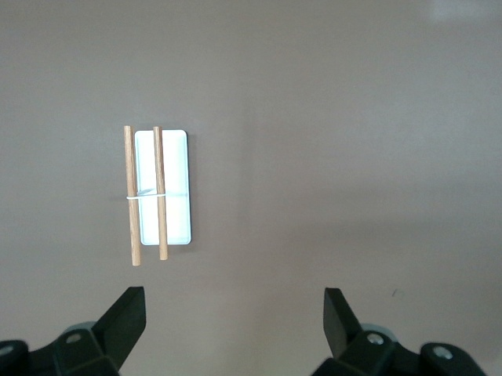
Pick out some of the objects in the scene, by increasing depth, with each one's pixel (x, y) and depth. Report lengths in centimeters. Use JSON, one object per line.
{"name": "wooden stick", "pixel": [129, 131], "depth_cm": 49.7}
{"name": "wooden stick", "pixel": [158, 131], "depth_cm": 52.3}
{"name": "white plastic tray", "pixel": [175, 142], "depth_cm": 62.6}

